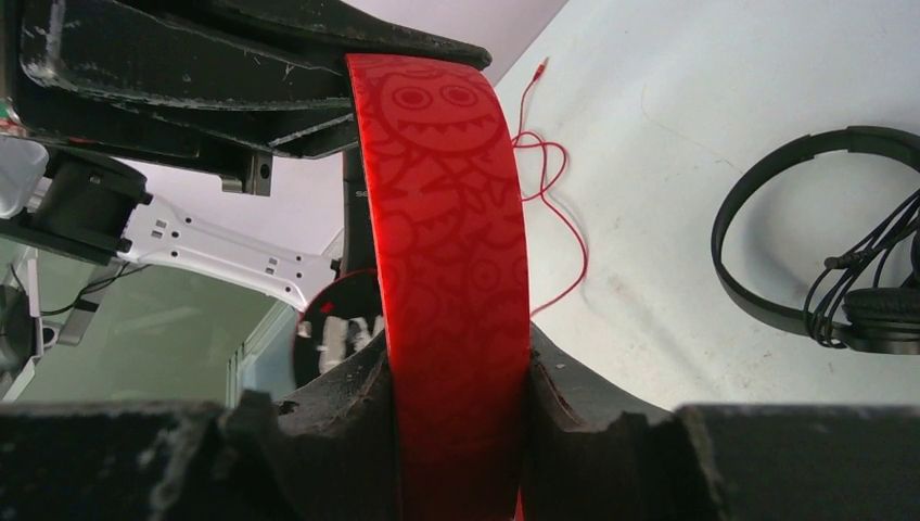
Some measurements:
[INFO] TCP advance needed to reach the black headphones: 63 millimetres.
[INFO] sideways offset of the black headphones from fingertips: Right by 235 millimetres.
